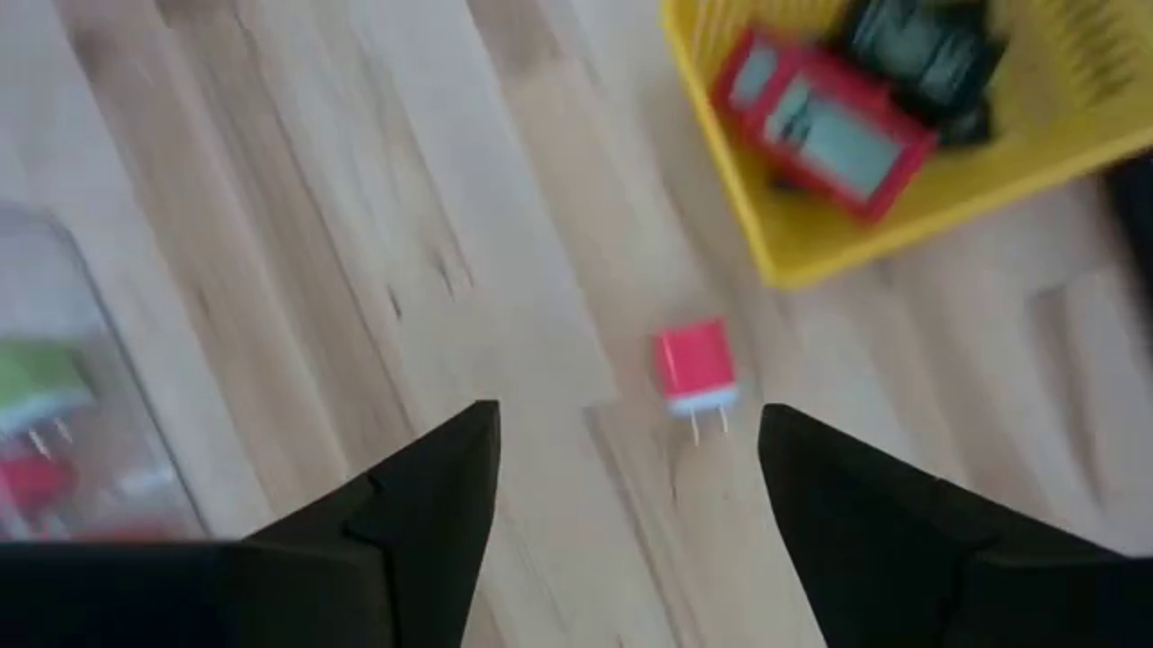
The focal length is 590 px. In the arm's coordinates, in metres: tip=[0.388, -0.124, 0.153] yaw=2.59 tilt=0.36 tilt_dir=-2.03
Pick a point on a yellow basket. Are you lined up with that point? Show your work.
Yellow basket: pixel (862, 234)
Going straight down, the gripper lands at: (613, 365)
Gap right in the image ≈ 0.092 m
Gap up in the image ≈ 0.053 m
Image right, in the arm's axes = (cos(yaw), sin(yaw)) = (cos(2.59), sin(2.59)) = (-0.852, 0.524)
Image up, in the arm's axes = (-sin(yaw), cos(yaw)) = (-0.524, -0.852)
Move = gap right × image right + gap up × image up = 0.092 × (-0.852, 0.524) + 0.053 × (-0.524, -0.852) = (-0.106, 0.003) m
Goal = tip + move = (0.388, -0.124) + (-0.106, 0.003) = (0.282, -0.121) m
Distance to move = √((-0.106)² + 0.003²) = 0.106 m
Lined up (within 0.02 m)? 0.106 ≥ 0.02, so no
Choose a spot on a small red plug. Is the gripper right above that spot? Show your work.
Small red plug: pixel (696, 366)
Going straight down, the gripper lands at: (613, 365)
Gap right in the image ≈ 0.034 m
Gap up in the image ≈ 0.002 m
Image right, in the arm's axes = (cos(yaw), sin(yaw)) = (cos(2.59), sin(2.59)) = (-0.852, 0.524)
Image up, in the arm's axes = (-sin(yaw), cos(yaw)) = (-0.524, -0.852)
Move = gap right × image right + gap up × image up = 0.034 × (-0.852, 0.524) + 0.002 × (-0.524, -0.852) = (-0.030, 0.016) m
Goal = tip + move = (0.388, -0.124) + (-0.030, 0.016) = (0.358, -0.108) m
Distance to move = √((-0.030)² + 0.016²) = 0.034 m
Lined up (within 0.02 m)? 0.034 ≥ 0.02, so no
